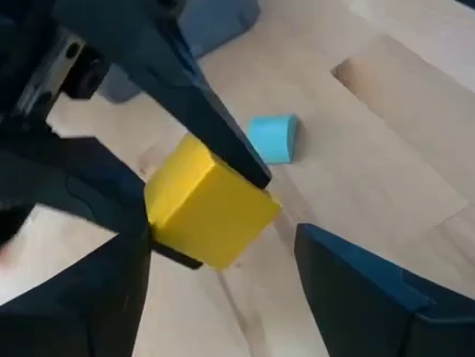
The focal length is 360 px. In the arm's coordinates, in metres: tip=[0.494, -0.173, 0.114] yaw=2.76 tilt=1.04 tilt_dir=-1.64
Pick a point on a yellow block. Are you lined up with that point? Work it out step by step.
Yellow block: at (210, 211)
Going straight down, the gripper lands at: (227, 242)
Error right in the picture: about 0.000 m
Error up in the picture: about 0.004 m
Picture right, in the arm's axes = (cos(yaw), sin(yaw)) = (cos(2.76), sin(2.76)) = (-0.928, 0.372)
Picture up, in the arm's axes = (-sin(yaw), cos(yaw)) = (-0.372, -0.928)
Move = error right * picture right + error up * picture up = 0.000 * (-0.928, 0.372) + 0.004 * (-0.372, -0.928) = (-0.001, -0.004) m
Target = tip + move = (0.494, -0.173) + (-0.001, -0.004) = (0.493, -0.177) m
Length of the move = sqrt((-0.001)^2 + (-0.004)^2) = 0.004 m
Lined up (within 0.02 m)? 0.004 < 0.02, so yes
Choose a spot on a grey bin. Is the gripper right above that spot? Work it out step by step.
Grey bin: at (222, 10)
Going straight down, the gripper lands at: (227, 242)
Error right in the picture: about -0.018 m
Error up in the picture: about 0.252 m
Picture right, in the arm's axes = (cos(yaw), sin(yaw)) = (cos(2.76), sin(2.76)) = (-0.928, 0.372)
Picture up, in the arm's axes = (-sin(yaw), cos(yaw)) = (-0.372, -0.928)
Move = error right * picture right + error up * picture up = -0.018 * (-0.928, 0.372) + 0.252 * (-0.372, -0.928) = (-0.077, -0.241) m
Target = tip + move = (0.494, -0.173) + (-0.077, -0.241) = (0.417, -0.414) m
Length of the move = sqrt((-0.077)^2 + (-0.241)^2) = 0.253 m
Lined up (within 0.02 m)? 0.253 >= 0.02, so no
